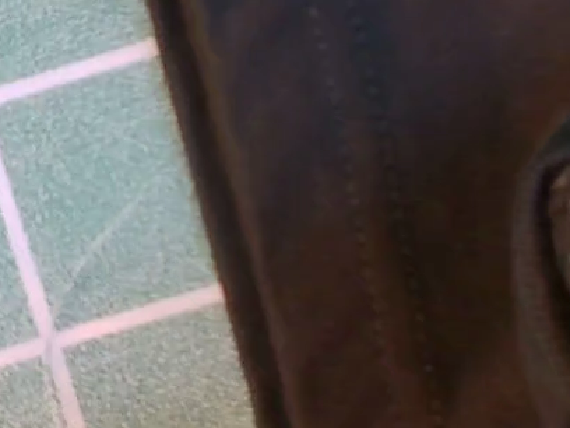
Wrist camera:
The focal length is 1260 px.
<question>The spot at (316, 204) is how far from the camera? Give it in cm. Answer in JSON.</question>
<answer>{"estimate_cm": 18.7}</answer>
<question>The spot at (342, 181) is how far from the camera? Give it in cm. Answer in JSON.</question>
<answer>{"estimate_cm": 18.7}</answer>
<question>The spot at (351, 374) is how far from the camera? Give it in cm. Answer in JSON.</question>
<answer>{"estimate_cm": 19.0}</answer>
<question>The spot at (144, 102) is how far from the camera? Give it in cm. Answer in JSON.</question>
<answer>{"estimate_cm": 19.1}</answer>
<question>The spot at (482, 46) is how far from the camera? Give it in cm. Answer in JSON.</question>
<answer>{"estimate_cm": 18.8}</answer>
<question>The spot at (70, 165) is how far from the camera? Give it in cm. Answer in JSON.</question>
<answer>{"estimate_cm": 19.1}</answer>
